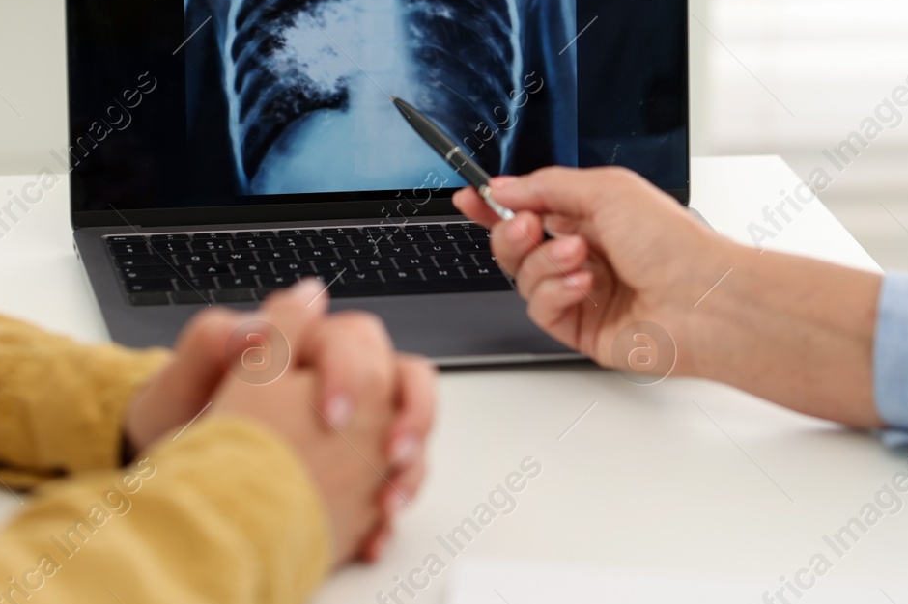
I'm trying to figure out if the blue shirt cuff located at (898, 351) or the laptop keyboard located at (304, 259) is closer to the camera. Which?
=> the blue shirt cuff
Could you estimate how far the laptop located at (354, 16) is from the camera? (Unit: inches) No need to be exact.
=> 47 in
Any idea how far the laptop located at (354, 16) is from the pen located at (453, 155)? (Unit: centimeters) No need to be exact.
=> 13 cm
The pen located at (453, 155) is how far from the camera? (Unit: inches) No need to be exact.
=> 43 in
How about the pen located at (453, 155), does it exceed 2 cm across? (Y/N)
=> N
